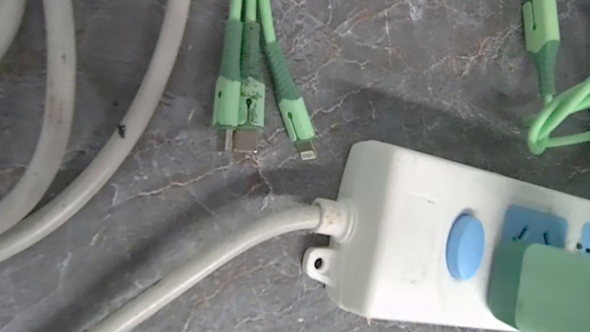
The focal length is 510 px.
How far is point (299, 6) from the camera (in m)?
0.175
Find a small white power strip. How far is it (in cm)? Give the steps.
Pixel: (398, 272)
Edges: (449, 324), (492, 173)
Size in pixels = sqrt((492 - 449)**2 + (324 - 173)**2) = 157 px
Physical size ~ 5.0 cm
Depth = focal length * physical size / size in pixels = 510 * 5.0 / 157 = 16.2 cm
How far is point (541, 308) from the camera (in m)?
0.153
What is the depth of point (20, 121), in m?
0.137
